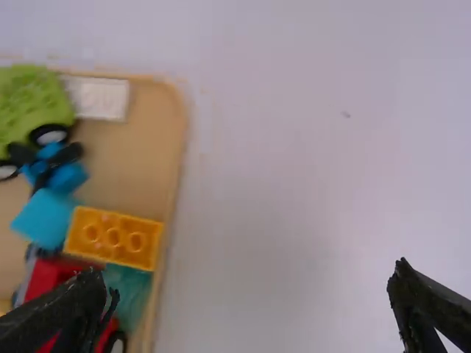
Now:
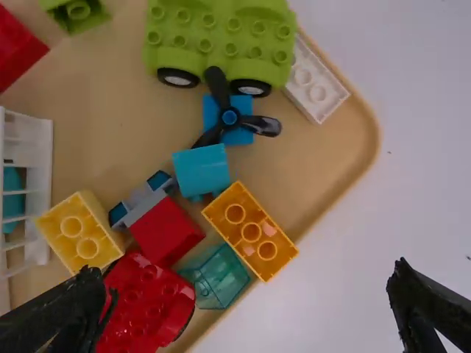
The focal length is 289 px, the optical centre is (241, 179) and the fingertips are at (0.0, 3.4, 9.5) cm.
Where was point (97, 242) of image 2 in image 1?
out of view
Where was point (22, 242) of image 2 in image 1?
out of view
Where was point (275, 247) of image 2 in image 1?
[141, 234]
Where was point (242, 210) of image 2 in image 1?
[96, 226]
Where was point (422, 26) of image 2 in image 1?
out of view
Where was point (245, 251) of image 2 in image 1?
[120, 255]
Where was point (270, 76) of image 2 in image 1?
[47, 117]
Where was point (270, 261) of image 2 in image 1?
[144, 248]
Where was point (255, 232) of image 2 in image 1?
[117, 234]
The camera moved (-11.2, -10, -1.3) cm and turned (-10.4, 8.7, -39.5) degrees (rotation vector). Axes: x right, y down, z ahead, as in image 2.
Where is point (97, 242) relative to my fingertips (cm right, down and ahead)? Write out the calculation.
Match in image 1: out of view, so can't triangulate
Depth ≈ 17.5 cm
Right of the camera ≈ -8.9 cm
Down from the camera ≈ 3.9 cm
Offset = (right, down, depth) - fingertips = (-8.9, 3.9, 17.5) - (0.0, 3.4, 9.5) = (-8.9, 0.5, 8.0) cm
Between the fingers? no
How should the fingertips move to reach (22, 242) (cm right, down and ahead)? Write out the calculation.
Match in image 1: out of view, so can't triangulate
Depth ≈ 18.2 cm
Right of the camera ≈ -14.0 cm
Down from the camera ≈ 4.0 cm
Offset = (right, down, depth) - fingertips = (-14.0, 4.0, 18.2) - (0.0, 3.4, 9.5) = (-14.0, 0.6, 8.7) cm
Between the fingers? no
